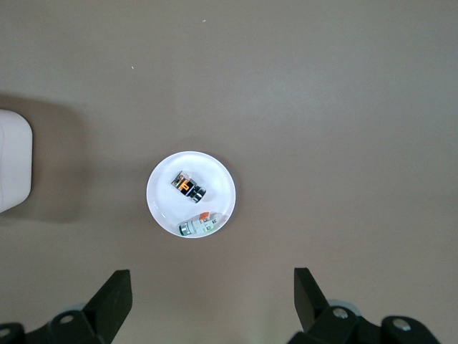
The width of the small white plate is 18.2 centimeters.
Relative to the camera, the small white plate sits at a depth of 58.7 centimeters.
